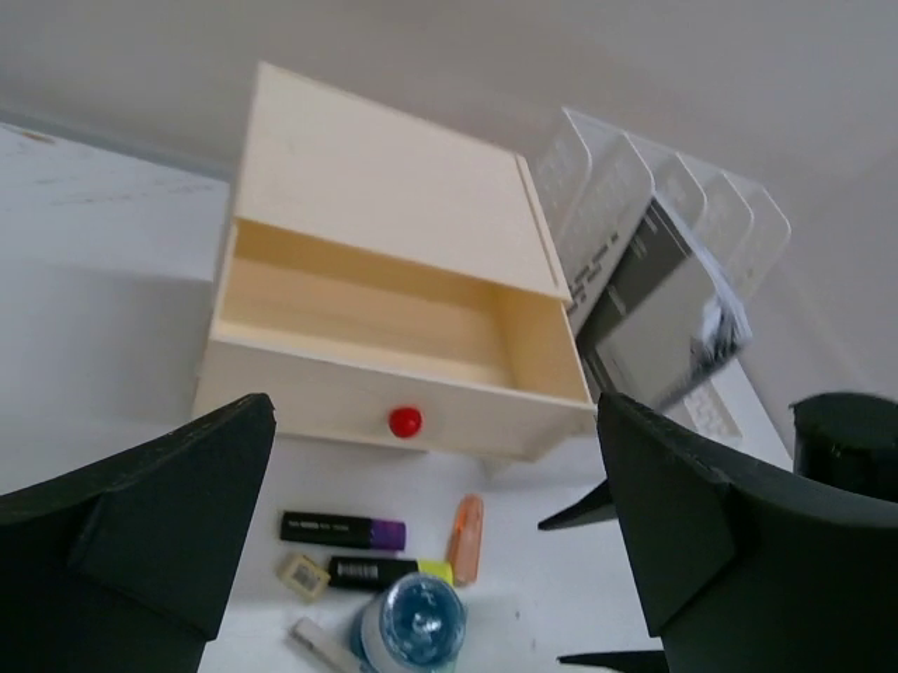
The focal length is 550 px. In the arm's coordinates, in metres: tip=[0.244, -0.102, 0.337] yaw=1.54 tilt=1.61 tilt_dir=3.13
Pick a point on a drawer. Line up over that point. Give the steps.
Drawer: pixel (366, 316)
Going straight down, the gripper lands at: (234, 655)
Gap right in the picture: about 0.018 m
Gap up in the picture: about 0.183 m
Picture right, in the arm's axes = (cos(yaw), sin(yaw)) = (cos(1.54), sin(1.54)) = (0.031, 1.000)
Picture up, in the arm's axes = (-sin(yaw), cos(yaw)) = (-1.000, 0.031)
Move = gap right * picture right + gap up * picture up = 0.018 * (0.031, 1.000) + 0.183 * (-1.000, 0.031) = (-0.182, 0.024) m
Goal = tip + move = (0.244, -0.102) + (-0.182, 0.024) = (0.062, -0.078) m
Length of the move = sqrt((-0.182)^2 + 0.024^2) = 0.184 m
Lined up before the move (within 0.02 m)? 0.184 >= 0.02, so no
